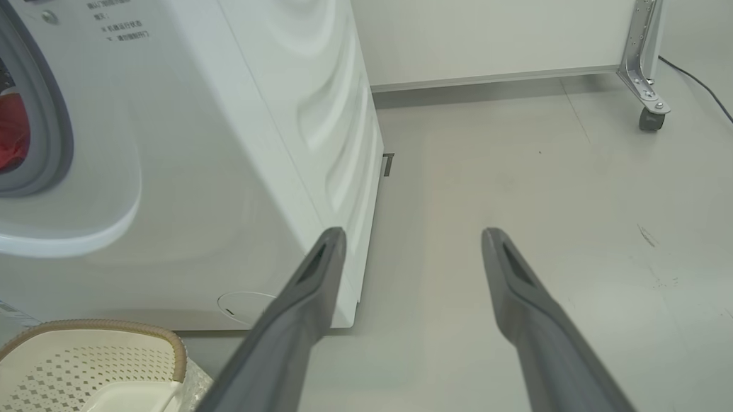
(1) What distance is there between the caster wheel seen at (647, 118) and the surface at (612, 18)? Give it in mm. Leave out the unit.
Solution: 241
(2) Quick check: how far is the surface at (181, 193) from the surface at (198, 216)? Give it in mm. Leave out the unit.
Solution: 30
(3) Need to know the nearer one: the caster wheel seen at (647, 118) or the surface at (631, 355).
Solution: surface at (631, 355)
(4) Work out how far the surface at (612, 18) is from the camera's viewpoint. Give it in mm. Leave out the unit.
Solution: 749
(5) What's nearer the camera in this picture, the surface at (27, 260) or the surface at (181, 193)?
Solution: surface at (181, 193)
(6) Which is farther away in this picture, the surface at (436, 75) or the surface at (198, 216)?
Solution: surface at (436, 75)
